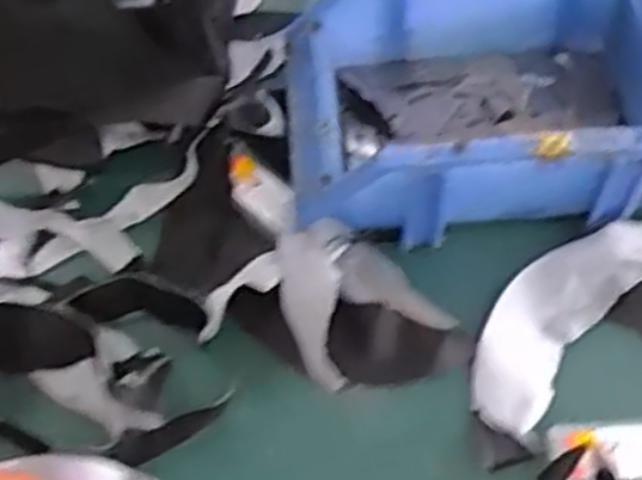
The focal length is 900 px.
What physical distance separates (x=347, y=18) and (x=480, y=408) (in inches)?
7.77

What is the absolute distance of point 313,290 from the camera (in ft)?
1.37

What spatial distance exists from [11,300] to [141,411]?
0.08 metres

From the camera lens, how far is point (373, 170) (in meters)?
0.37

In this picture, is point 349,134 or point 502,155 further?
point 349,134

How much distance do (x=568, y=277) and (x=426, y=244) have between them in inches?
2.65

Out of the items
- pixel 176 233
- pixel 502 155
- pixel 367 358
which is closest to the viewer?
pixel 502 155

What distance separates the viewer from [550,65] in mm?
478

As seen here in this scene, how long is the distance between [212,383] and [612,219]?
19.8cm

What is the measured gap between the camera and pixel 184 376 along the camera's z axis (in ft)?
1.37

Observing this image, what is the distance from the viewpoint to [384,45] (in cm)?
46.7

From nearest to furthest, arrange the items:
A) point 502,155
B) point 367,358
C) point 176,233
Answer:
point 502,155, point 367,358, point 176,233

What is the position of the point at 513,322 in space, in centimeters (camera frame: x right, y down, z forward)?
(8.6, 3.7, 41.0)

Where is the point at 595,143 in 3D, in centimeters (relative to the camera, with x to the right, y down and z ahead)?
(11.4, -4.0, 37.0)

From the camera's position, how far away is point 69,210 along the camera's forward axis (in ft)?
1.47

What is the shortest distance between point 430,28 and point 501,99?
52 millimetres

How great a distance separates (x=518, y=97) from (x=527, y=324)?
124mm

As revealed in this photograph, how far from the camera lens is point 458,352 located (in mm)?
410

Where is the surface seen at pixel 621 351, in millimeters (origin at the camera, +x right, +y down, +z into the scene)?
(133, 49, 408)

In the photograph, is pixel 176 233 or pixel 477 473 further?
pixel 176 233

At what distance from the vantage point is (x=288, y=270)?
42.7 centimetres

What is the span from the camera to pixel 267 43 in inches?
19.32

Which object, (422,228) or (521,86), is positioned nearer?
(422,228)
